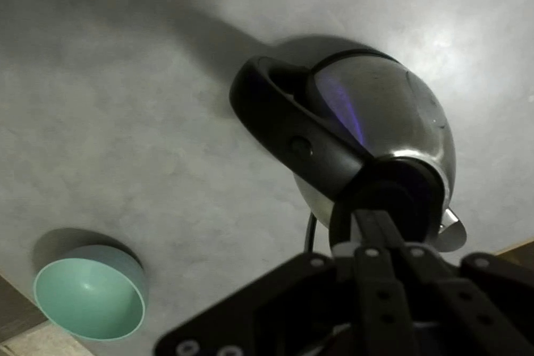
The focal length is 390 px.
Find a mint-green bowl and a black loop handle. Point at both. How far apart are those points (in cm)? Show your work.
Mint-green bowl: pixel (91, 285), depth ≈ 57.8 cm
Black loop handle: pixel (287, 128), depth ≈ 26.2 cm
Difference in the image plane ≈ 35.3 cm
Depth difference = 57.8 − 26.2 = 31.6 cm
Distance = √(difference in the image plane² + depth difference²) = √(35.3² + 31.6²) = 47.4 cm
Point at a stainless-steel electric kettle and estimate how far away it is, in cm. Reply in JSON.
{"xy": [346, 115], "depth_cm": 30.3}
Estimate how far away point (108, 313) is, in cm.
58.5
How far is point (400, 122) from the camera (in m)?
0.287
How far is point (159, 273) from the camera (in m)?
0.597
